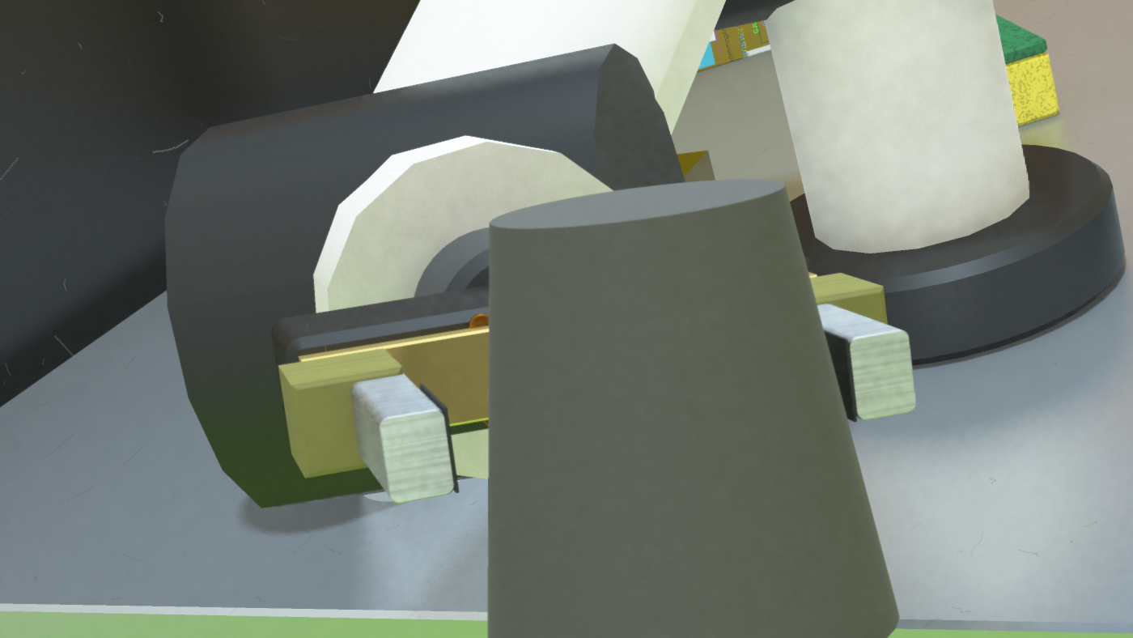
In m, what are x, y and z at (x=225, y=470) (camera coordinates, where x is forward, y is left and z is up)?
(0.615, 0.090, -0.040)

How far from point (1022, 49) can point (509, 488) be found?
0.704 metres

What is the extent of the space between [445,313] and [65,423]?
0.573 m

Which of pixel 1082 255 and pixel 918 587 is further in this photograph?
pixel 1082 255

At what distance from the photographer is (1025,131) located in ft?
3.458

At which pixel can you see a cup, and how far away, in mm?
(670, 427), 380 mm

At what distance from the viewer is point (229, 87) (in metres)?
1.267

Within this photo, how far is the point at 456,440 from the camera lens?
570 millimetres

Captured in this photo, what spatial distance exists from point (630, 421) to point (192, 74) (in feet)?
2.942

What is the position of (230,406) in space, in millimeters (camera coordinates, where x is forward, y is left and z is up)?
(602, 87, -23)

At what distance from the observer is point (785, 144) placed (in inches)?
44.49

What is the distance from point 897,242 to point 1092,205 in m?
0.073

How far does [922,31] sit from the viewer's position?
82.4 cm

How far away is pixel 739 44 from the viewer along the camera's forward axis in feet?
4.249

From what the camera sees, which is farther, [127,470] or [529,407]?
[127,470]

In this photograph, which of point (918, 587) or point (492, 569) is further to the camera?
point (918, 587)

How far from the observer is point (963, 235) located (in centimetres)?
85.0

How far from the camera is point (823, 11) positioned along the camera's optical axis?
82.6 cm
